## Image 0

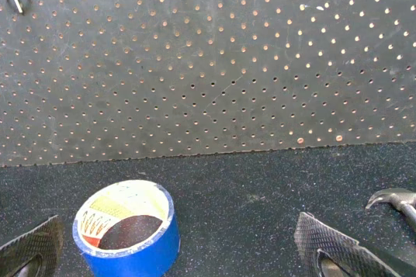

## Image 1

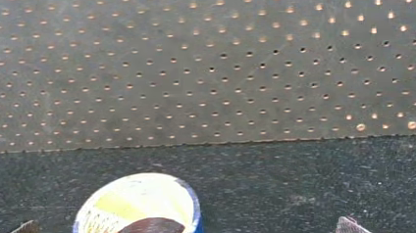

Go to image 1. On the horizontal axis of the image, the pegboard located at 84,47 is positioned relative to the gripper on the left.
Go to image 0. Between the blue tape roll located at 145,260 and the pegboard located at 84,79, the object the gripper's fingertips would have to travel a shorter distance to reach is the blue tape roll.
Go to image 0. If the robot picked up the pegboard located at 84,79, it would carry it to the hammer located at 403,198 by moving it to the right in the frame.
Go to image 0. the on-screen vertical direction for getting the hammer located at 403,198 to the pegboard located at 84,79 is up
